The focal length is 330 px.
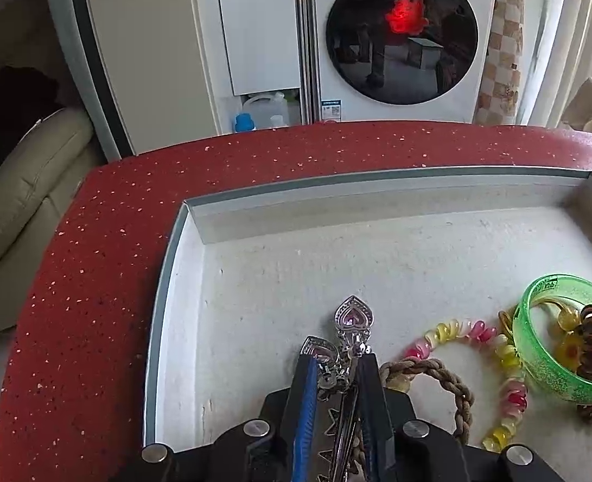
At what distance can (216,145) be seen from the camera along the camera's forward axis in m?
0.299

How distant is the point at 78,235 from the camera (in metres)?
0.242

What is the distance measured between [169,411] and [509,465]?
121 mm

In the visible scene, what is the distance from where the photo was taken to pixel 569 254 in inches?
6.55

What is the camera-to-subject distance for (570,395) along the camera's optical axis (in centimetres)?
9.4

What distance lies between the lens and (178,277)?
0.160 metres

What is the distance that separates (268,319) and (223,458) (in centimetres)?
10.1

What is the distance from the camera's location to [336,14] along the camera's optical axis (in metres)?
0.838

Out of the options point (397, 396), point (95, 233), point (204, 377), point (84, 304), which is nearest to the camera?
point (397, 396)

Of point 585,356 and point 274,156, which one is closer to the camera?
point 585,356

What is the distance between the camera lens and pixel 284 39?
92.8 cm

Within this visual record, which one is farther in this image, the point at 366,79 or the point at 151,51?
the point at 366,79

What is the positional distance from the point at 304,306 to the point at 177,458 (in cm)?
10.7

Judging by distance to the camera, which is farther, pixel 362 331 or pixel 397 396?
pixel 362 331

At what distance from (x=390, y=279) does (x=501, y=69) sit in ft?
4.104

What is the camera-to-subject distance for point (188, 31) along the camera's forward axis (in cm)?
62.9

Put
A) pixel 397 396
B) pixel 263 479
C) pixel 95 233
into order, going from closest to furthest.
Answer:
1. pixel 263 479
2. pixel 397 396
3. pixel 95 233

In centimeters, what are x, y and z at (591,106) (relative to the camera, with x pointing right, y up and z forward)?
(69.5, 36.2, 53.0)

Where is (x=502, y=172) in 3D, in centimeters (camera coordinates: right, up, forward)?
(13.0, 4.8, 18.3)

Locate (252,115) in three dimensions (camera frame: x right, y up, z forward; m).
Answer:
(-0.157, 0.427, 1.082)

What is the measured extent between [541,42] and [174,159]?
1.480m

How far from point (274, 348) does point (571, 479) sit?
15.8 cm

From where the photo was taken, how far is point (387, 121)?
0.300m
